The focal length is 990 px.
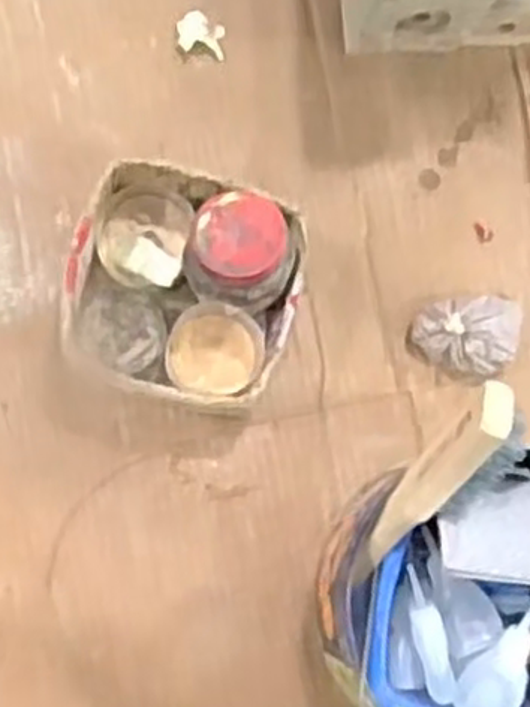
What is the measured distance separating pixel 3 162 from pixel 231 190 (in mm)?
171

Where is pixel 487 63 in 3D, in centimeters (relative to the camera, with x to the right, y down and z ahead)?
(15.0, -19.6, 70.7)

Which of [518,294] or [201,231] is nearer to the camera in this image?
[201,231]

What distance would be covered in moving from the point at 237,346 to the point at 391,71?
227mm

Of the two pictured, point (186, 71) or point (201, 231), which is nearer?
point (201, 231)

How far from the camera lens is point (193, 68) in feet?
2.213

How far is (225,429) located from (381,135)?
0.224 meters

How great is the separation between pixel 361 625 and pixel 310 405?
151mm

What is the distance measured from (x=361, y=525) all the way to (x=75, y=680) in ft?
0.671

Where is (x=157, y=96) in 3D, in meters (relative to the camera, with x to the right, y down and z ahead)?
(-0.072, -0.171, 0.669)

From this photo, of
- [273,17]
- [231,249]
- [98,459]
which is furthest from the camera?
[273,17]

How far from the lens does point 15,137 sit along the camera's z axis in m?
0.651

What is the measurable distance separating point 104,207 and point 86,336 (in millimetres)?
80

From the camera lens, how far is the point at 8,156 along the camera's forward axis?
2.127ft

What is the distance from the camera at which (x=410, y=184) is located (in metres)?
0.684

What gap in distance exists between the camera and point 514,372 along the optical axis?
2.220 feet

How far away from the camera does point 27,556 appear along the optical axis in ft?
1.988

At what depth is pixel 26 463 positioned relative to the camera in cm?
61.6

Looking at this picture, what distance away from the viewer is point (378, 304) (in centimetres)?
66.6

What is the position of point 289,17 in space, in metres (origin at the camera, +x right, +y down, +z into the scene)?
(0.015, -0.227, 0.693)

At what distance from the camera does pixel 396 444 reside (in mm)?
651

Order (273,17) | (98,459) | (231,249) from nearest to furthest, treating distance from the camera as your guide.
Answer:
(231,249), (98,459), (273,17)

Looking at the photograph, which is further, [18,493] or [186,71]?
[186,71]
